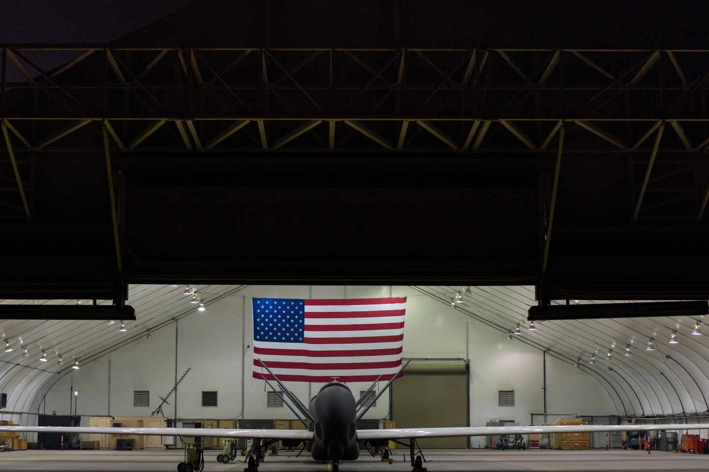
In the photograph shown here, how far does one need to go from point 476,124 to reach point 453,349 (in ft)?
167

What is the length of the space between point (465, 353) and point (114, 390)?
89.7ft

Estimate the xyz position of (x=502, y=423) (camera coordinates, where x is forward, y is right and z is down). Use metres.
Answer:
(64.98, 11.36, 14.37)

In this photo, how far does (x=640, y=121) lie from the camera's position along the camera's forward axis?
1629cm

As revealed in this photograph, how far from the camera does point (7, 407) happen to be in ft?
191

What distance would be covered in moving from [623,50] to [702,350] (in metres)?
36.1

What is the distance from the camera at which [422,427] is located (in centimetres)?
6580

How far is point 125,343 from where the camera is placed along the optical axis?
64781 millimetres

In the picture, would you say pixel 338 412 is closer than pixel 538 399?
Yes

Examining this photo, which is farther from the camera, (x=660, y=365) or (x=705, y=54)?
(x=660, y=365)

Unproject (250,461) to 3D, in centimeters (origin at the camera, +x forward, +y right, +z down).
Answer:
(3231, -401, 867)

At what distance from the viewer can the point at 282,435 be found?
111 ft

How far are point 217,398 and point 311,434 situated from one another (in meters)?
32.5

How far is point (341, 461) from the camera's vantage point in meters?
35.5

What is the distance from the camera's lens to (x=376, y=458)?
48335 millimetres

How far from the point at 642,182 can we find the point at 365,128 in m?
6.27

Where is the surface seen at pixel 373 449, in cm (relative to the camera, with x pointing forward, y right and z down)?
(5203, 118, 1313)

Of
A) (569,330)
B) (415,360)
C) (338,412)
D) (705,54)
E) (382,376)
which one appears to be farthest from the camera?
(415,360)

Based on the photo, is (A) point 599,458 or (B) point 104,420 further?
(B) point 104,420

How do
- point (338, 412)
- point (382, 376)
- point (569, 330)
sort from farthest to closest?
point (569, 330) → point (382, 376) → point (338, 412)

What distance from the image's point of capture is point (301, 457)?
47172 millimetres

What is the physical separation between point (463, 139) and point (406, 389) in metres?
49.1

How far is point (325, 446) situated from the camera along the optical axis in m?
30.3
